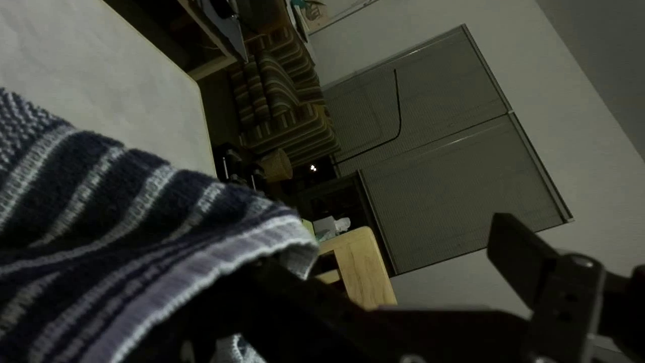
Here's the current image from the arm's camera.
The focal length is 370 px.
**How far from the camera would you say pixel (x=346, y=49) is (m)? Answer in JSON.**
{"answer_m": 3.22}

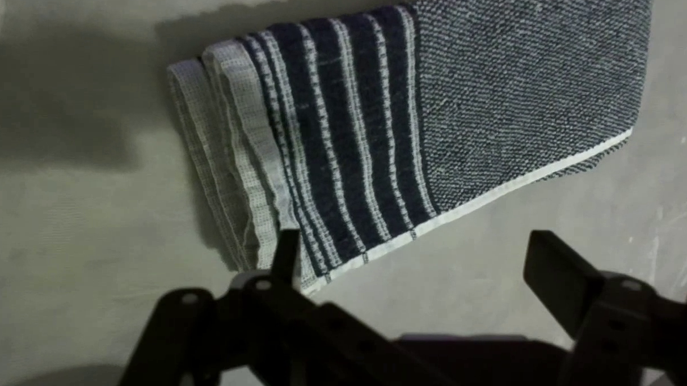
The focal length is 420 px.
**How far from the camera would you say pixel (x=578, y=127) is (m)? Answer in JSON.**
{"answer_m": 0.31}

